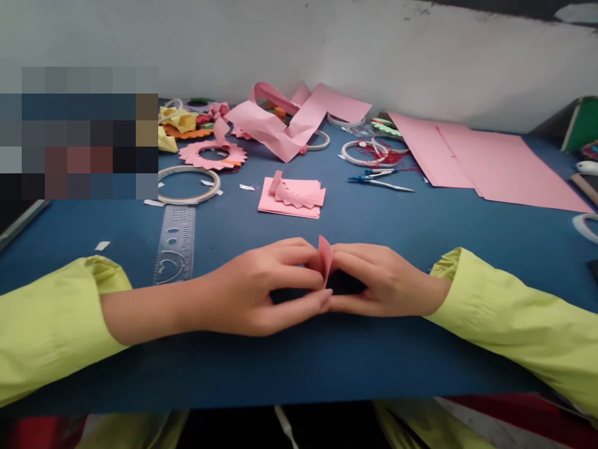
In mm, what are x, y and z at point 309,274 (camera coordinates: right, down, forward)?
(7, 48, 145)

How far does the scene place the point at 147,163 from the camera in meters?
0.279

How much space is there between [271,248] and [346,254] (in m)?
0.065

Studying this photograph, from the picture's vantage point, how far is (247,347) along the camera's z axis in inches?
6.39

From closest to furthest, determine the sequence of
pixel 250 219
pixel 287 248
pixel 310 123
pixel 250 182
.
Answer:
1. pixel 287 248
2. pixel 250 219
3. pixel 250 182
4. pixel 310 123

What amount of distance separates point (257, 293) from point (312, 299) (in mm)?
42

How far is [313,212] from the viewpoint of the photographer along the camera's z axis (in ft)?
0.873

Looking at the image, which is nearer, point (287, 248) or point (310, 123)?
point (287, 248)

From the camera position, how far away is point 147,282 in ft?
0.590

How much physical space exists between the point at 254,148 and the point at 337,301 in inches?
12.98

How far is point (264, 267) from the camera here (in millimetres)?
136

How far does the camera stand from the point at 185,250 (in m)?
0.205

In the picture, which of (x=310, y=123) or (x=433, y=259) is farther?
(x=310, y=123)

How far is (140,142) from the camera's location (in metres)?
0.280

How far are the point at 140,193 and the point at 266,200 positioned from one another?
0.202 m

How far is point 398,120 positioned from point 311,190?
1.231ft

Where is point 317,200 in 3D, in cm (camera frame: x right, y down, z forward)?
(2.5, -4.3, 27.4)

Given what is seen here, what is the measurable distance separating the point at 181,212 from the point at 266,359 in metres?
0.220

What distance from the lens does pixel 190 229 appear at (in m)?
0.221

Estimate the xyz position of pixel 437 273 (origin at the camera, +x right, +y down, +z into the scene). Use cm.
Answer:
(15.9, 7.5, 23.7)

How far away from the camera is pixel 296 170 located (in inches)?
12.48

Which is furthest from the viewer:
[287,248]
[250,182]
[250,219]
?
[250,182]
